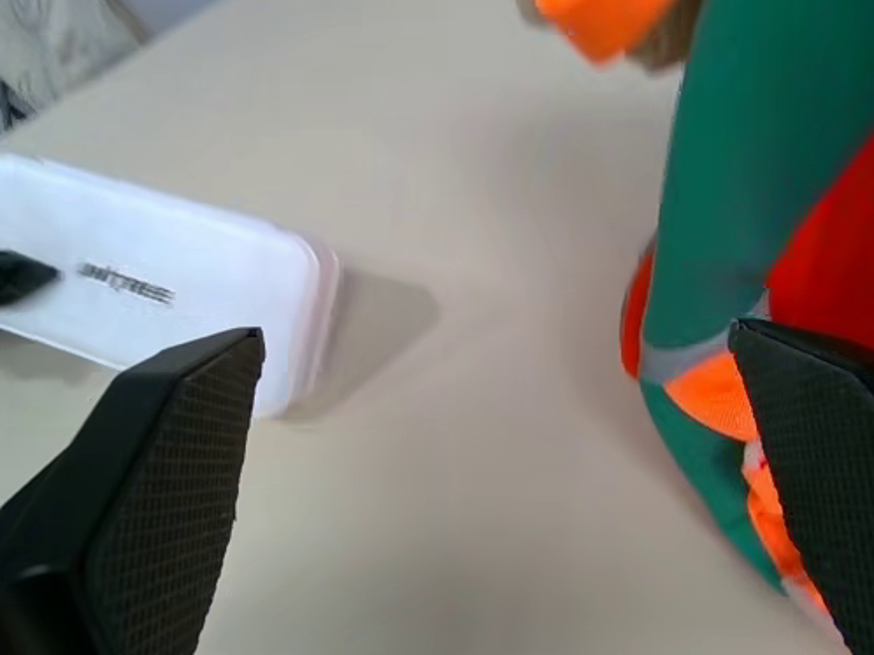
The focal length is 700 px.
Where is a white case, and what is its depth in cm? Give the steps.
Pixel: (162, 271)
Edge pixels: (113, 368), (170, 198)
Apparent size = √((170 - 113)² + (368 - 198)²) = 179 px
True size ≈ 8.1 cm
Distance = focal length · true size / apparent size = 700 · 8.1 / 179 = 31.7 cm
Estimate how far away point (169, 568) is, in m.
0.069
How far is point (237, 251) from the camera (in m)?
0.307
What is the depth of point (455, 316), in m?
0.351
